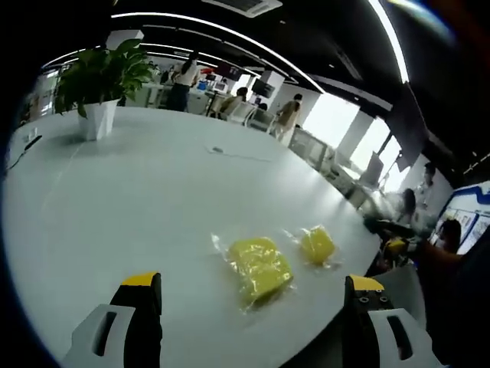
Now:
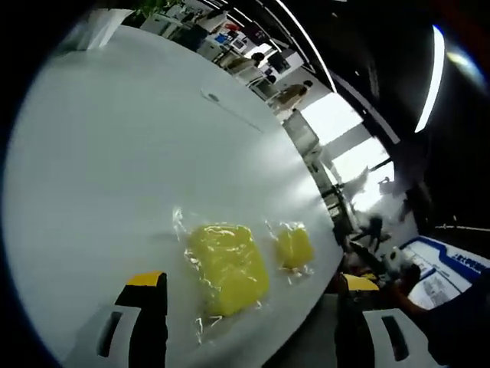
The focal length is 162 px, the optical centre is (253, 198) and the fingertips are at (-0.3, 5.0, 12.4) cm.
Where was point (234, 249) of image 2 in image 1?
[260, 253]
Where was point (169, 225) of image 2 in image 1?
[212, 247]
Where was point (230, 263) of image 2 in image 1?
[258, 261]
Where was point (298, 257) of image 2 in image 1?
[320, 252]
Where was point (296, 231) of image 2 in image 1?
[314, 232]
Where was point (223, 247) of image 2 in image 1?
[252, 253]
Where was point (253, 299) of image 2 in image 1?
[281, 283]
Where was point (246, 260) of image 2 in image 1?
[271, 258]
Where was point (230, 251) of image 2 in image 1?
[257, 255]
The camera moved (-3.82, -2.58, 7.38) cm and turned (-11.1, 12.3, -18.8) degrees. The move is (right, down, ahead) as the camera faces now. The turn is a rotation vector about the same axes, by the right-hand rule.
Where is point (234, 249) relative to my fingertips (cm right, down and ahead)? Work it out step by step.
Same point in image 1: (260, 253)
Lens distortion: small
With the camera's turn undone = (260, 253) rotated by (11.1, -12.3, 18.8) degrees = (213, 215)
Parallax in y = 215 - 249 = -34 px
Pixels from centre = 215 - 198 = 17 px
Depth = (focal length * move down - pixels from centre * move ahead) / parallax = (162 * (-2.58) - 17 * 7.38) / (-34) = (-417.96 - 125.46) / (-34) = -543.42 / (-34) = 16.0 cm
Right of the camera ≈ -1.9 cm
Down from the camera ≈ 5.2 cm
Offset = (right, down, depth) - fingertips = (-1.9, 5.2, 16.0) - (-0.3, 5.0, 12.4) = (-1.6, 0.2, 3.6) cm
Between the fingers? no
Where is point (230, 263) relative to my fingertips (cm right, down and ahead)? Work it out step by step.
Same point in image 1: (258, 261)
Lens distortion: small
With the camera's turn undone = (258, 261) rotated by (11.1, -12.3, 18.8) degrees = (209, 221)
Parallax in y = 221 - 263 = -42 px
Pixels from centre = 221 - 198 = 23 px
Depth = (focal length * move down - pixels from centre * move ahead) / parallax = (162 * (-2.58) - 23 * 7.38) / (-42) = (-417.96 - 169.74) / (-42) = -587.7 / (-42) = 14.0 cm
Right of the camera ≈ -2.1 cm
Down from the camera ≈ 5.9 cm
Offset = (right, down, depth) - fingertips = (-2.1, 5.9, 14.0) - (-0.3, 5.0, 12.4) = (-1.8, 0.9, 1.6) cm
Between the fingers? no
